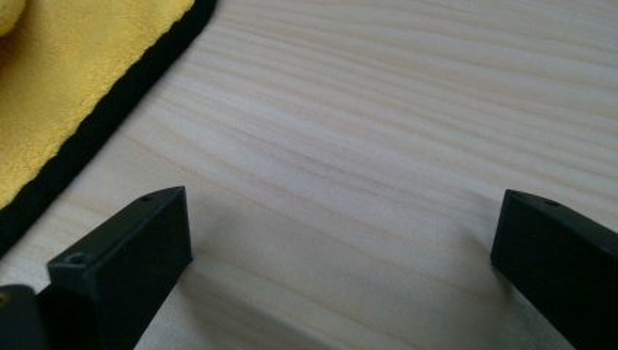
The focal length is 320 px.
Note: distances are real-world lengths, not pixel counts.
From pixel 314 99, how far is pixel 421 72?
4.8 centimetres

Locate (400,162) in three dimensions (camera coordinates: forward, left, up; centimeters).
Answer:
(11.3, -3.3, 0.4)

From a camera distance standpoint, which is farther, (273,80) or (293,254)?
(273,80)

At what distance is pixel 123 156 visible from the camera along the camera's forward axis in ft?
0.375

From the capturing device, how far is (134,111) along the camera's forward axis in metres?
0.124

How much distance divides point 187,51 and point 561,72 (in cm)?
16.1

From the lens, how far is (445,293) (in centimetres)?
9.3

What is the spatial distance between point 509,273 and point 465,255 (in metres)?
0.015

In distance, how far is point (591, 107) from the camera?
0.125 m

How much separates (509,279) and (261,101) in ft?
0.335

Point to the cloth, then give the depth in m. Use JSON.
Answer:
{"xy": [59, 88], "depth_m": 0.122}

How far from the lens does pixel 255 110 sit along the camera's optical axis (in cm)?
12.4

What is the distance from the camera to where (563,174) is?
0.111 metres

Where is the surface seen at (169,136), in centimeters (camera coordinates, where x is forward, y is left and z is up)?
(11.8, 5.2, 1.4)

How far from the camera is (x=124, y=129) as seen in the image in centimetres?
12.0

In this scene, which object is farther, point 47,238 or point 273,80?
point 273,80

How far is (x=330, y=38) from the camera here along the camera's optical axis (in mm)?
142
